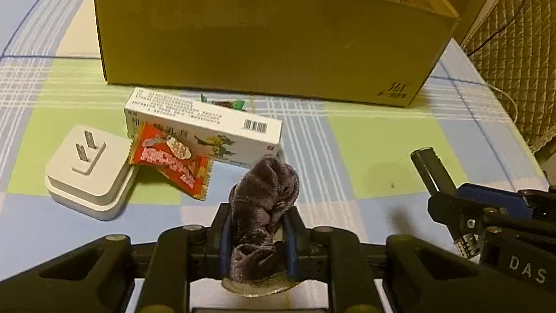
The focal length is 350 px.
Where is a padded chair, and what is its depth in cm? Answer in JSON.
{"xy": [549, 49], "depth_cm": 66.3}
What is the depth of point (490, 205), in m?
0.15
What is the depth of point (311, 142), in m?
0.33
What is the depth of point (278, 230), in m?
0.14
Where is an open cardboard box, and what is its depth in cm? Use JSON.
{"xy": [270, 35], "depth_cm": 30.1}
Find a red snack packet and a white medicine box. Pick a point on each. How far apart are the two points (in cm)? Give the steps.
Red snack packet: at (168, 160), depth ≈ 25.5 cm
White medicine box: at (204, 127), depth ≈ 27.0 cm
Gap across the image ≈ 3.5 cm
Depth gap = 27.0 − 25.5 = 1.5 cm
Total distance = √(gap across the image² + depth gap²) = √(3.5² + 1.5²) = 3.8 cm
